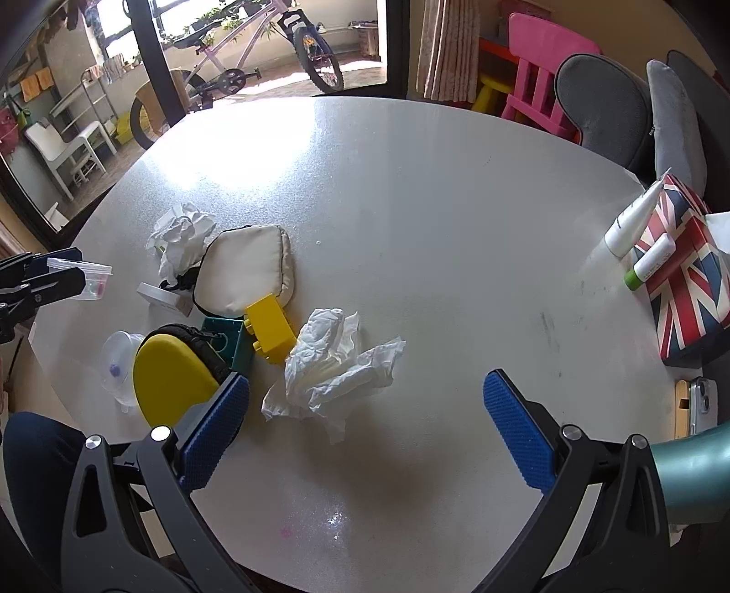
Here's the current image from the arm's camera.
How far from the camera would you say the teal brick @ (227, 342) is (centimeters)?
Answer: 15.2 centimeters
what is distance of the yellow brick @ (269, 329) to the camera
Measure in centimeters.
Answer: 14.4 centimeters
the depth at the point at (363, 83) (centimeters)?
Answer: 142.8 centimeters
